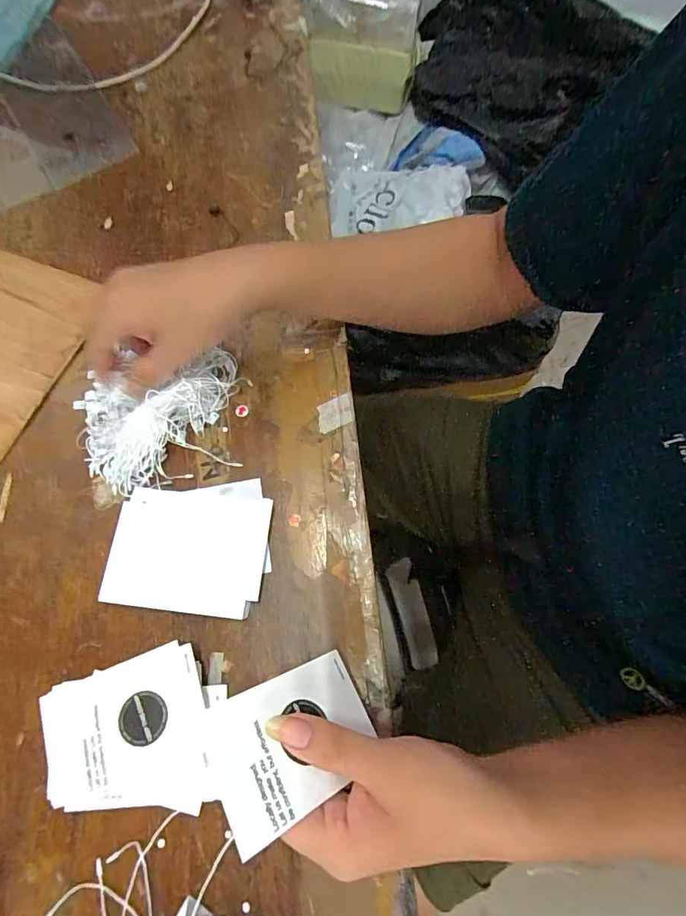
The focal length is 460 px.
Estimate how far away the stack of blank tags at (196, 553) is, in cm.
32.2
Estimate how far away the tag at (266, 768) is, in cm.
23.1
